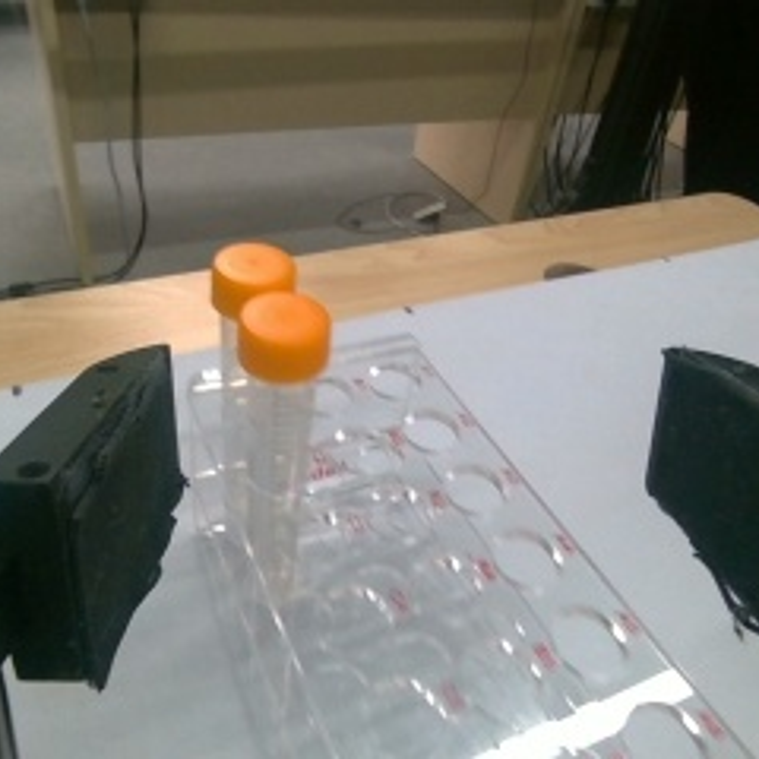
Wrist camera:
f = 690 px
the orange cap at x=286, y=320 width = 2.0 cm.
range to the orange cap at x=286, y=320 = 15.2 cm.
